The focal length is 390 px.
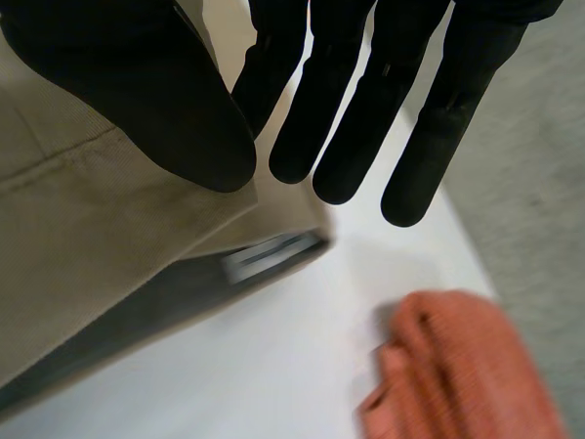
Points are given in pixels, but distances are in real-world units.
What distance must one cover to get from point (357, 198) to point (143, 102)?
328 millimetres

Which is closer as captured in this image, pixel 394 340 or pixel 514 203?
pixel 394 340

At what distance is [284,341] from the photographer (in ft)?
0.79

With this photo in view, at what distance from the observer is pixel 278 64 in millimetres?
130

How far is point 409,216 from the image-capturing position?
0.406 ft

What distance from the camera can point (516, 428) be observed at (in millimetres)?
272

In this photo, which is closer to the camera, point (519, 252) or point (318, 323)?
point (318, 323)

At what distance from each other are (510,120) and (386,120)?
505mm

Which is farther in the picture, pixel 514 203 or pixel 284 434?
pixel 514 203

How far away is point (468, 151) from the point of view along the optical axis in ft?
1.91

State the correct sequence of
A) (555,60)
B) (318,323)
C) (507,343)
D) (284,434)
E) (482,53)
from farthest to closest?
(555,60) > (507,343) > (318,323) > (284,434) > (482,53)

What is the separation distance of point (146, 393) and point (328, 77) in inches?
6.05

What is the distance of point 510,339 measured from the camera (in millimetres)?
357

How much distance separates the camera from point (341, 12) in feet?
0.38

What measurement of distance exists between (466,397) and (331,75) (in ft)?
0.76

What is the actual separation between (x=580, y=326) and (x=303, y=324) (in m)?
0.50

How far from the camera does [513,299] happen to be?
0.59m

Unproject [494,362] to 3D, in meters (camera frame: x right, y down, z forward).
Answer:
(0.157, 0.111, 0.300)

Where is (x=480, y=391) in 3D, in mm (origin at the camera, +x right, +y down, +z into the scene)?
(124, 114, 256)

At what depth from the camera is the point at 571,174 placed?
515 millimetres

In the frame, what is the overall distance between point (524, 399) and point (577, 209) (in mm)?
327

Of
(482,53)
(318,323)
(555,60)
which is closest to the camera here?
(482,53)

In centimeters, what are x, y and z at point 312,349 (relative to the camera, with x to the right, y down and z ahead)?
(1.3, 8.6, 25.5)
